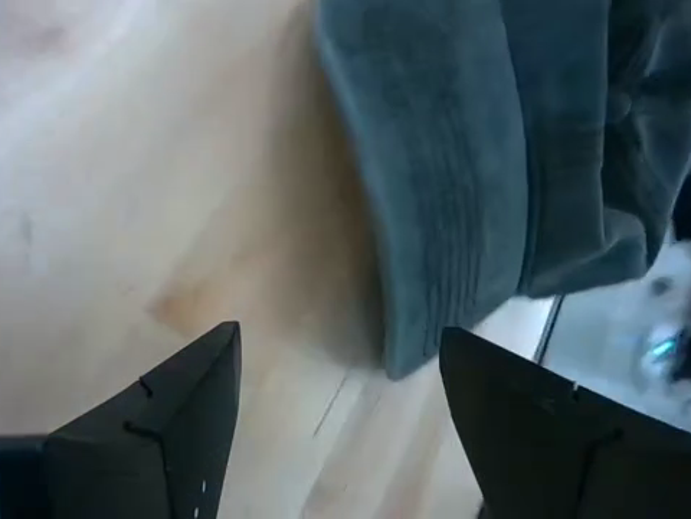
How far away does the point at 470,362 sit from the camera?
9.3 centimetres

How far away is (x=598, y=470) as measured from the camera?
0.062 m

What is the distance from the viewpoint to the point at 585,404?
0.072 meters

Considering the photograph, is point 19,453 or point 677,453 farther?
point 677,453

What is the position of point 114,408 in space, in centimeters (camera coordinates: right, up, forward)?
(-3.2, -2.0, 6.1)

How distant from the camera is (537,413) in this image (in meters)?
0.073

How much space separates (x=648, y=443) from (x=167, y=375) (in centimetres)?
6.7

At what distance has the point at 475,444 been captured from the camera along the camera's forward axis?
0.300ft

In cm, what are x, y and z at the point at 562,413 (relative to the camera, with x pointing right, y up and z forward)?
(3.1, -2.2, 7.0)

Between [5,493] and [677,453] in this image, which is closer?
[5,493]

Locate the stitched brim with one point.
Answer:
(429, 215)

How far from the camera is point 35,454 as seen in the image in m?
0.032

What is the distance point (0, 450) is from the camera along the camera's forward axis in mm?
32

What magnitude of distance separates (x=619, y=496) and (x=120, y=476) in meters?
0.058

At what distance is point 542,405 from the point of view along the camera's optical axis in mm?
73

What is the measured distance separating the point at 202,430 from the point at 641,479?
0.194ft

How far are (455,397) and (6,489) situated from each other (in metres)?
0.083
